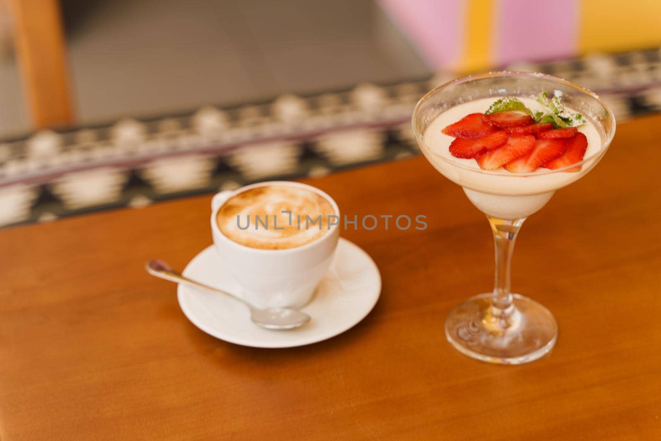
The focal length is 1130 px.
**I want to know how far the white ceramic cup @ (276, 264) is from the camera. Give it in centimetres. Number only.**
71.8

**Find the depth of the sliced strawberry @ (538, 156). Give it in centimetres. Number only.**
66.9

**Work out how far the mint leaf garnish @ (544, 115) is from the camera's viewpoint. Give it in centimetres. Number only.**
70.3

